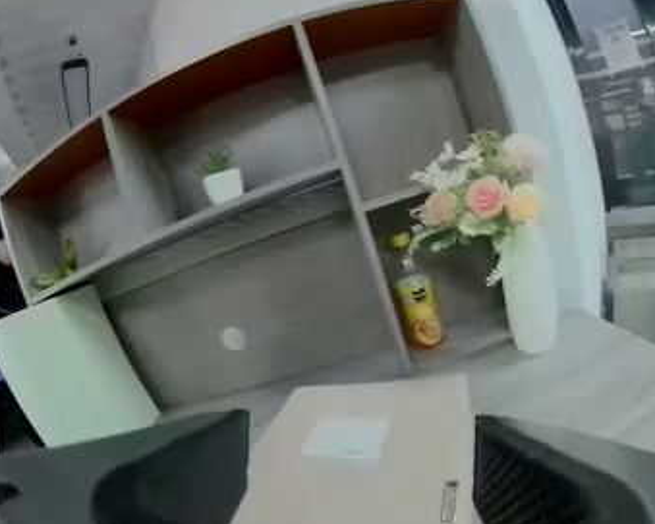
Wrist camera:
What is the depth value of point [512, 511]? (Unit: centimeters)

5.0

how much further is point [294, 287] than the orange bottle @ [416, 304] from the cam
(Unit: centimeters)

8.1

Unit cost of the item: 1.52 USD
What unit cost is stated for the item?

1.52 USD

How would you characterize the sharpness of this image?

Somewhat soft and blurry

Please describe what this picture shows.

A gripper holds or hovers over a pale box in front of a grey shelving unit that displays decorative items, including plants and a vase.

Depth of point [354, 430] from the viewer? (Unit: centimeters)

28.0

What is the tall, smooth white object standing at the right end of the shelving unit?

It is a vase.

